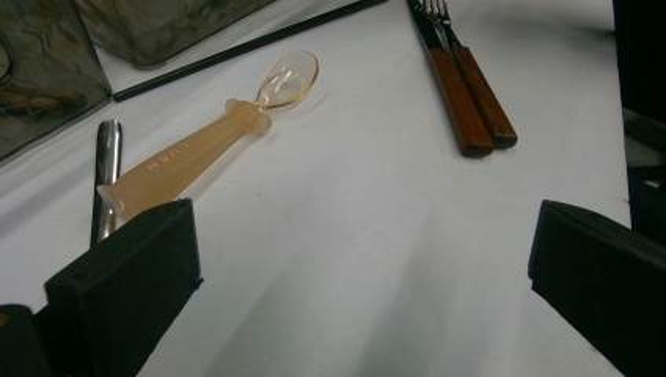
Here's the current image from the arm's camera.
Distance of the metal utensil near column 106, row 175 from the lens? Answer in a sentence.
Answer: The metal utensil near column 106, row 175 has a depth from the camera of 148 mm.
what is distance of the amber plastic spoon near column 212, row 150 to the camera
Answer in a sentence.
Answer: In this image, the depth of the amber plastic spoon near column 212, row 150 is roughly 156 mm.
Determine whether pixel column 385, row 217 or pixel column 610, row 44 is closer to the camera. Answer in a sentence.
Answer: Of pixel column 385, row 217 and pixel column 610, row 44, the one in front from the camera's view is pixel column 385, row 217.
